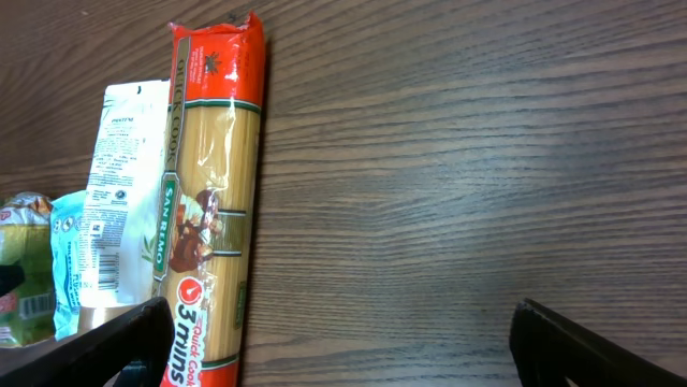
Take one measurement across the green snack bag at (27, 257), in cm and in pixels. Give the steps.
Physical size ≈ 13.7 cm
Opposite edges: (27, 192), (27, 344)
Size in pixels = 344 - 192 = 152 px
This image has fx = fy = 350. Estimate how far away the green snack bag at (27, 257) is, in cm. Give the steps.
Depth = focal length * physical size / size in pixels = 350 * 13.7 / 152 = 31.5 cm
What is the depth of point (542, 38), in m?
0.20
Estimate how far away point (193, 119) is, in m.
0.25
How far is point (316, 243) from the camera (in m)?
0.25
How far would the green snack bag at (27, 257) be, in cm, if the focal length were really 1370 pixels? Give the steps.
Depth = focal length * physical size / size in pixels = 1370 * 13.7 / 152 = 123.5 cm
